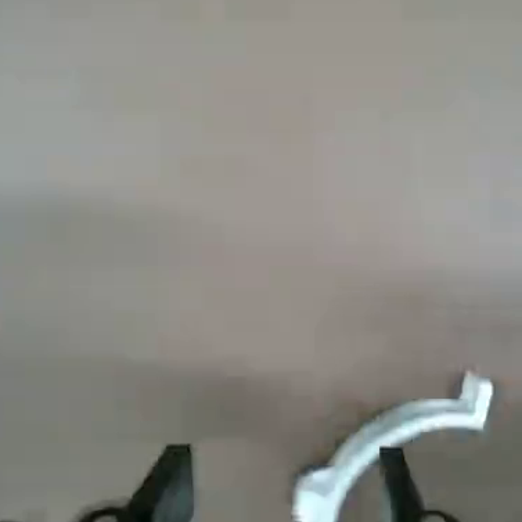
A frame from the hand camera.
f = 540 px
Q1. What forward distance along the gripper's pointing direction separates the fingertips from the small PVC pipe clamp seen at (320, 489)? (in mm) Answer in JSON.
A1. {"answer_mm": 90}

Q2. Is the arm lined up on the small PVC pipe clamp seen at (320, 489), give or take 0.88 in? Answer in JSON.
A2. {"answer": false}

